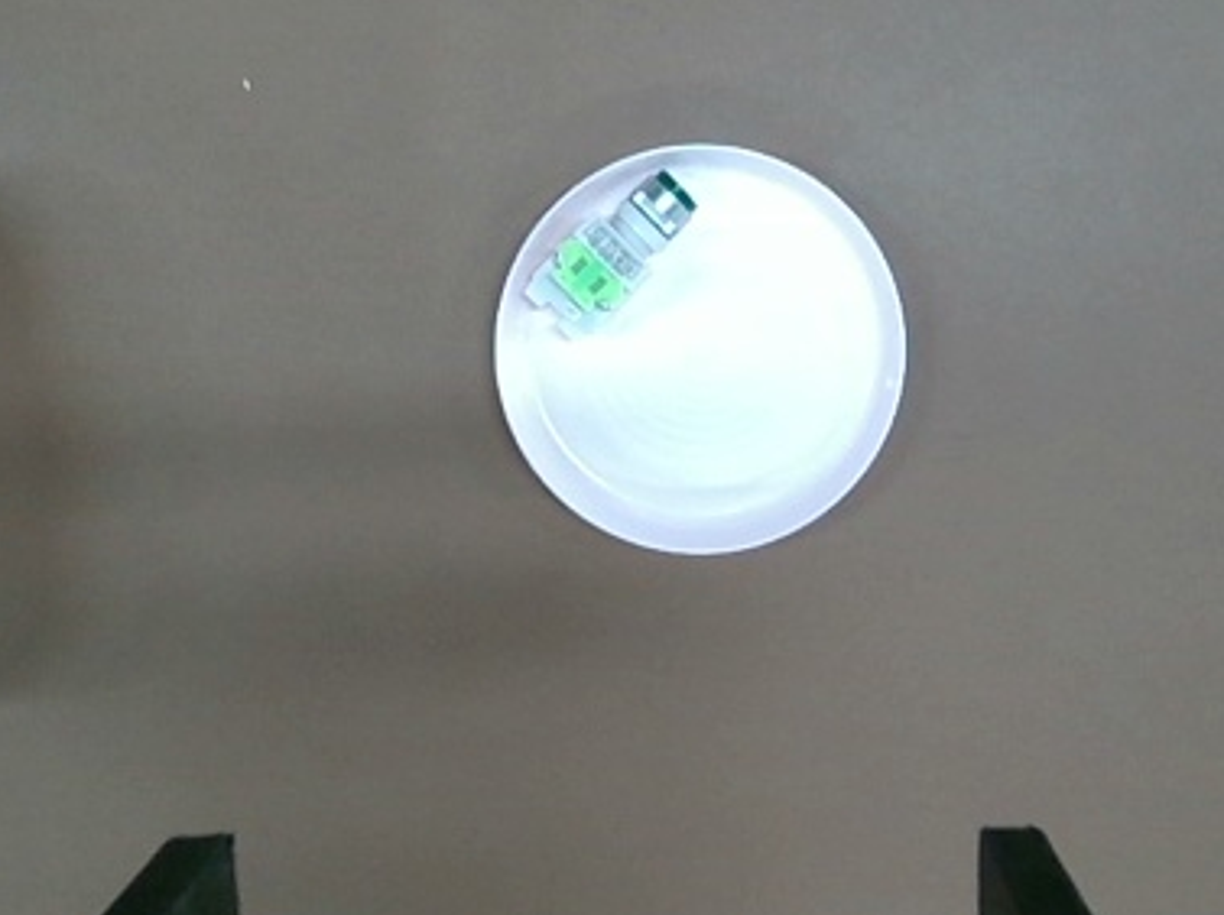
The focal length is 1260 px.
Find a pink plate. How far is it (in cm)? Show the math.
Position in the image: (732, 397)
Opposite edges: (495, 348), (907, 348)
Apparent span = 907 - 495 = 412 px
Real span: about 18.7 cm
Distance from the camera = focal length * real span / apparent span = 1260 * 18.7 / 412 = 57.2 cm
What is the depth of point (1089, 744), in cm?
60.0
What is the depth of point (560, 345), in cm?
57.9
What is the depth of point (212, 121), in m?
0.574
